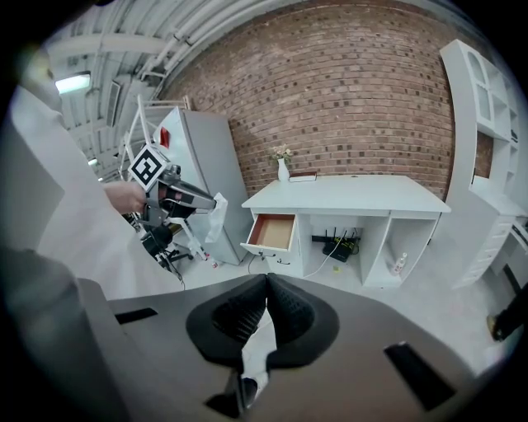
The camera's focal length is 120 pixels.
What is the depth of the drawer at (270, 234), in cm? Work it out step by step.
Physical span ~ 31.4 cm
Edge pixels: (251, 232), (293, 238)
Span in pixels = sqrt((293 - 251)**2 + (238 - 232)**2) = 42 px
Distance from the camera = focal length * physical span / span in pixels = 120 * 31.4 / 42 = 89.7 cm
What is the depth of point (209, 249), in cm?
147.9
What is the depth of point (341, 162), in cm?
101.0
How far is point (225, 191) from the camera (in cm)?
122.9
